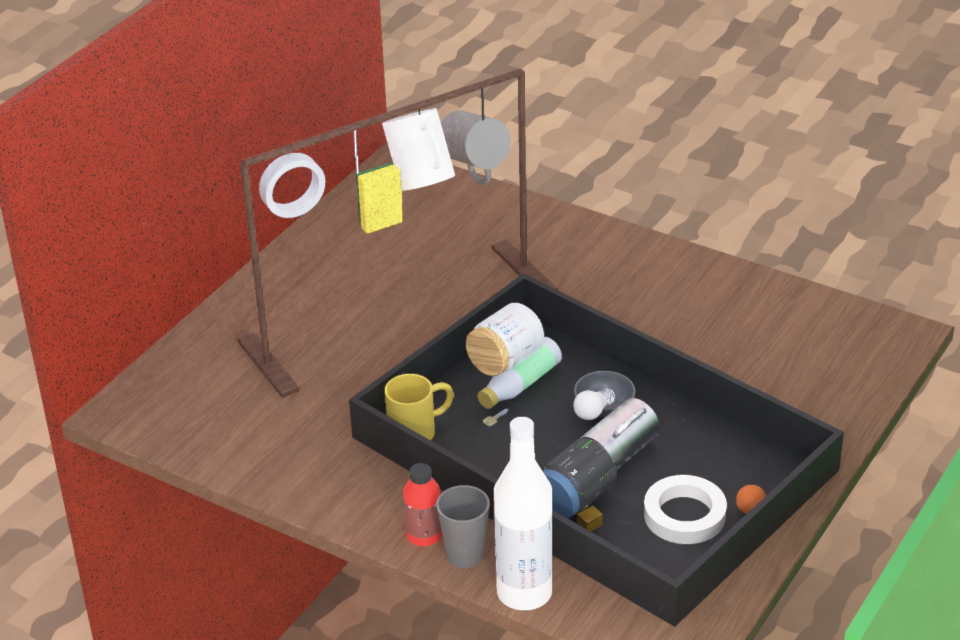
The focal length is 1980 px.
Depth to the jar located at (505,339), please. Roughly is fine.
roughly 2.9 m
Looking at this photo, what's the depth of the mug located at (415,402)? Roughly is fine.
roughly 2.9 m
checking depth order, the spot at (927,118) or the spot at (522,73) nearer the camera?
the spot at (522,73)
which is deeper the spot at (801,505) or the spot at (360,29)
the spot at (360,29)
What's the camera's distance to the cup located at (463,524)? Roughly is fine.
roughly 2.7 m
At what distance from the camera does the spot at (602,549) appear? Roughly is fine.
roughly 2.7 m
i need the depth for the spot at (549,570)
Roughly is fine.
roughly 2.7 m
